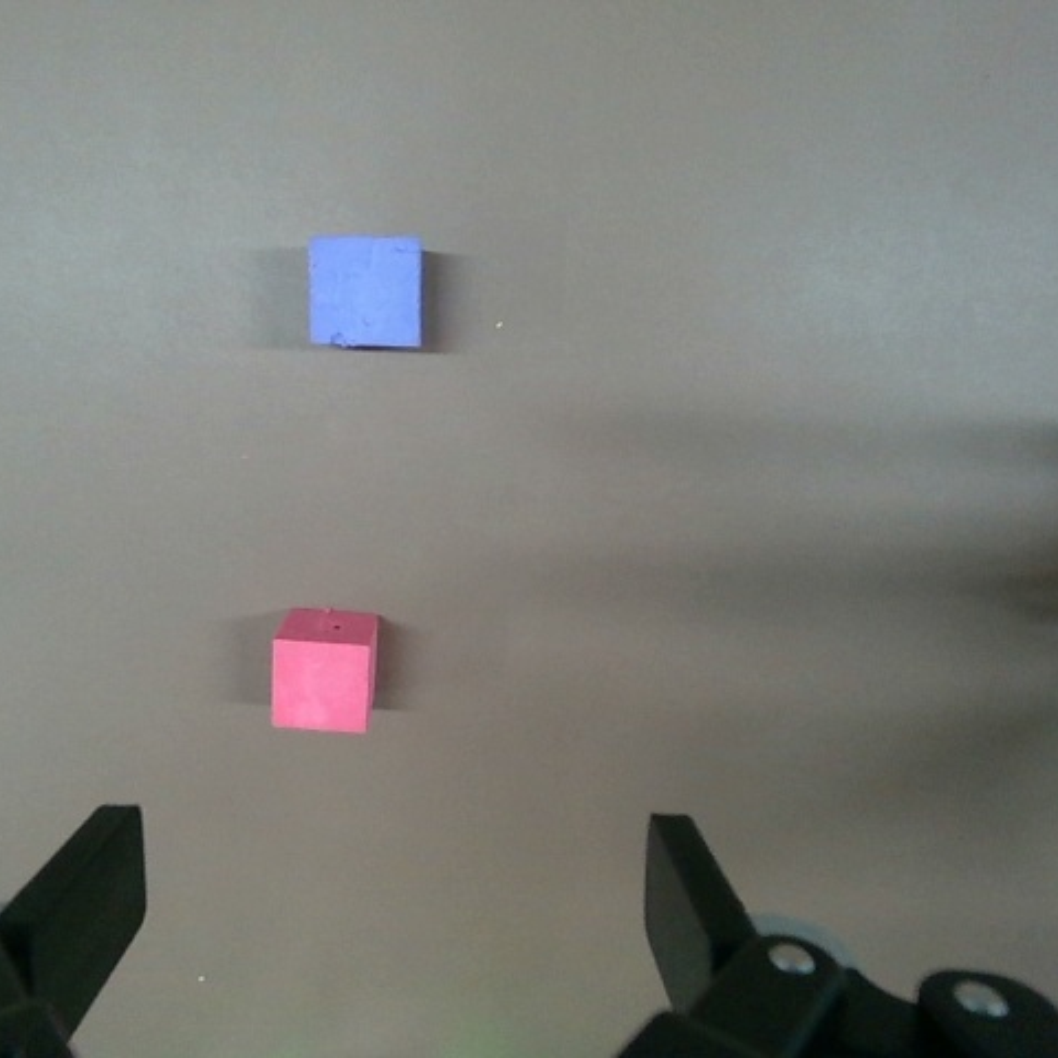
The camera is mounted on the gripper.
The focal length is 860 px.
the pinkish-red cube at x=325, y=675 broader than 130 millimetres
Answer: nope
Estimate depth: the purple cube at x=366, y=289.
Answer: 479 millimetres
